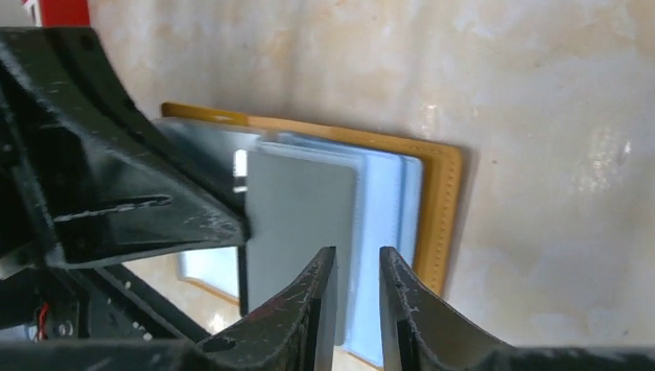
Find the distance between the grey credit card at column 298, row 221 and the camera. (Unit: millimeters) 196
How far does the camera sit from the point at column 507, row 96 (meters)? 0.157
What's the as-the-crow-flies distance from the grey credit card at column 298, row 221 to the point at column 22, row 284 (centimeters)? 37.9
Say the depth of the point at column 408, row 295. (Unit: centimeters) 9.7
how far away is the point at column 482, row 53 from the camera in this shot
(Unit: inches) 6.4
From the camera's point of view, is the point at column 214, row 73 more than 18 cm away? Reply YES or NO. YES.
